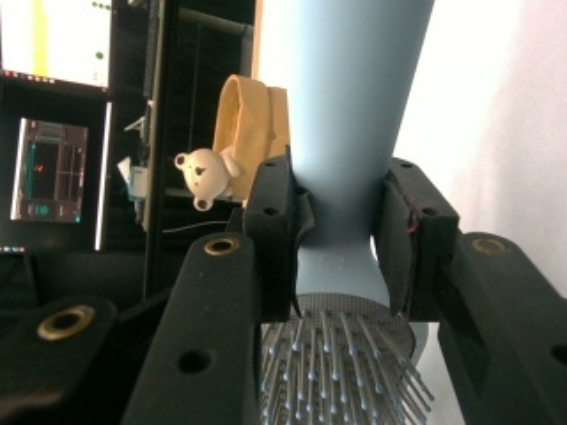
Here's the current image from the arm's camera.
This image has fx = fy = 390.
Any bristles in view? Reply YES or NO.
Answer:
YES
